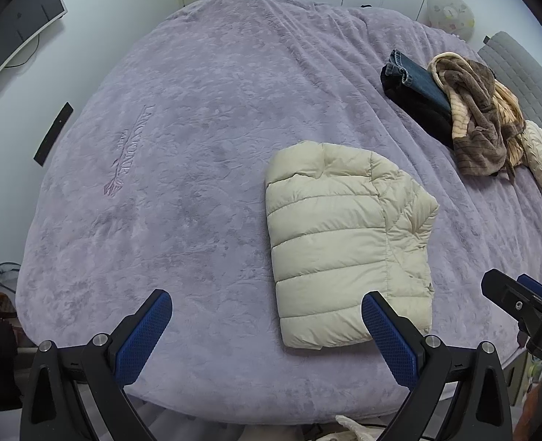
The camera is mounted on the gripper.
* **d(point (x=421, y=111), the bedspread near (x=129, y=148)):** 28 in.
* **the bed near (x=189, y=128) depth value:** 16 in.
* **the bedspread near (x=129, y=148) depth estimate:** 15 in.
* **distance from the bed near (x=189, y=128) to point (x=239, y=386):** 18 in.
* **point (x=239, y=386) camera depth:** 10 in.
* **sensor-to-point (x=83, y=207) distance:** 13 in.
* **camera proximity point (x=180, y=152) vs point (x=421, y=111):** Point (x=180, y=152).
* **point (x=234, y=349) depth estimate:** 11 in.
